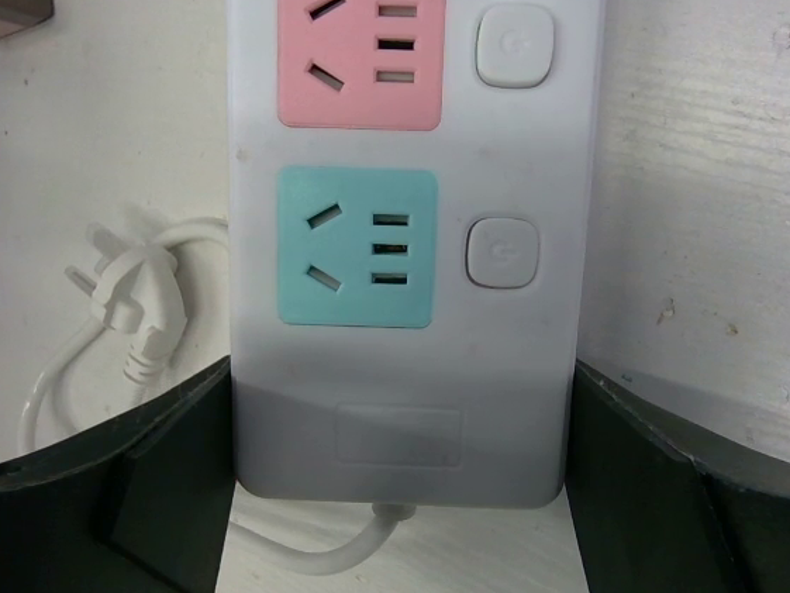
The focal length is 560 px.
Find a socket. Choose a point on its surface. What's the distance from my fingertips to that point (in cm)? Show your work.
Where the fingertips would meet: pixel (401, 370), depth ≈ 14.9 cm
Socket: pixel (356, 227), depth ≈ 11.6 cm
Forward = object depth − fingertip depth = 11.6 − 14.9 = -3.3 cm
Right of the fingertips ≈ -0.9 cm
Down from the fingertips ≈ -3.4 cm
Straight-line distance = √(forward² + right² + down²) = √((-3.3)² + (-0.9)² + (-3.4)²) = 4.8 cm
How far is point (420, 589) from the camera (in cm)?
18.3
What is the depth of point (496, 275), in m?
0.118
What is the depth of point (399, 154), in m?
0.114
